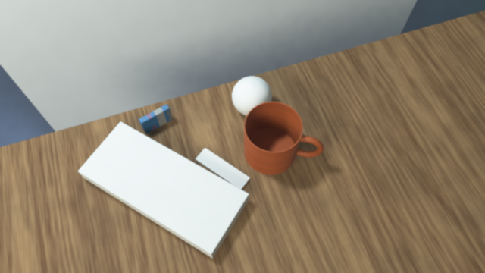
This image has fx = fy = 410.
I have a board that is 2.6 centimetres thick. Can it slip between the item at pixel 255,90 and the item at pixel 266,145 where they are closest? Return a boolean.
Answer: False
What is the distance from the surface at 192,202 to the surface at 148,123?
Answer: 15.6 centimetres
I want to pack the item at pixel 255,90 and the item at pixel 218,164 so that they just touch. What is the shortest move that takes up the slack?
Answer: 8.2 centimetres
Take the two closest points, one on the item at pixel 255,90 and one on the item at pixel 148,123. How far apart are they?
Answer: 10.4 centimetres
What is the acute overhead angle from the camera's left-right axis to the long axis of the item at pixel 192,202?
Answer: 31°
